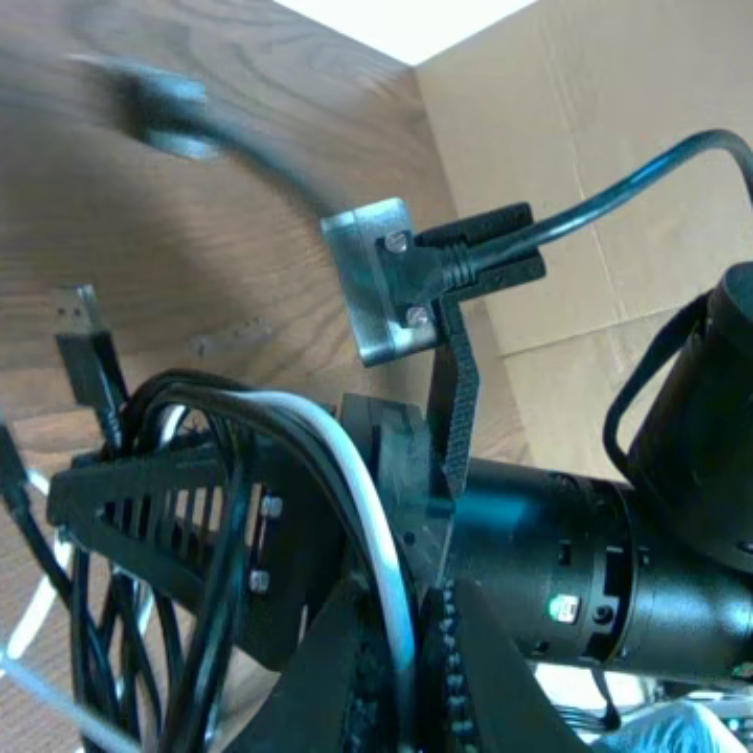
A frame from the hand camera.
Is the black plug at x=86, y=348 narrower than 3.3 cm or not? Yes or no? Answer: yes
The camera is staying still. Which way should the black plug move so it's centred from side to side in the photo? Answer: right
